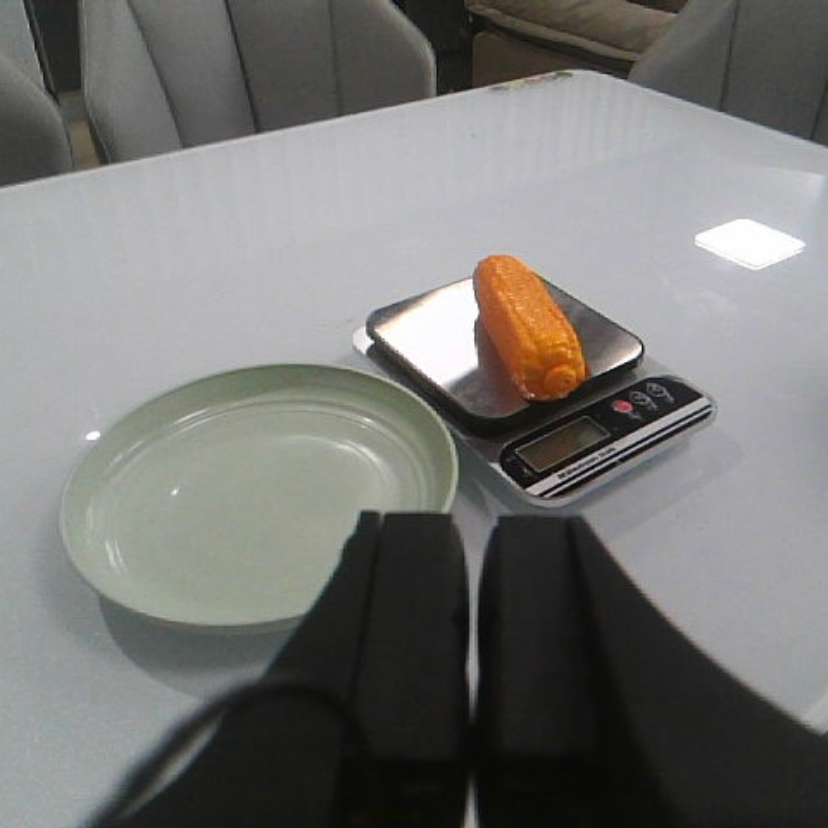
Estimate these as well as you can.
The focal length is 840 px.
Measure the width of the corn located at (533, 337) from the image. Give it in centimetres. 4 centimetres
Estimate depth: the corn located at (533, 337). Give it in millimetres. 459 millimetres
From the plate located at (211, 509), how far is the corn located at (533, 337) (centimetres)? 19 centimetres
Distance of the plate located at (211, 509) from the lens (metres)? 0.44 metres
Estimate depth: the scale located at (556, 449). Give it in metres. 0.46 metres
